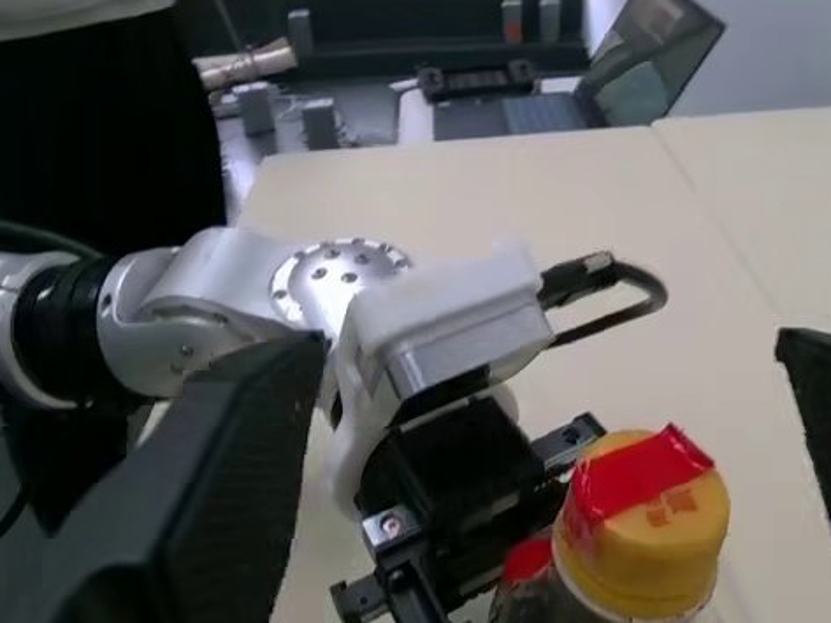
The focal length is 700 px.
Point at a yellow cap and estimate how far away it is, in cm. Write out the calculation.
Position in the image: (642, 562)
Endpoints: (567, 503), (723, 538)
Span in the image = sqrt((723 - 567)**2 + (538 - 503)**2) = 160 px
Physical span ~ 2.8 cm
Distance = focal length * physical span / span in the image = 700 * 2.8 / 160 = 12.2 cm
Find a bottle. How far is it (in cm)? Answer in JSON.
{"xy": [606, 620], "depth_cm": 13.1}
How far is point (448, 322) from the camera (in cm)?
15.9
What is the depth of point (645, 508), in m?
0.124
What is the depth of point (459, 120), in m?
1.041
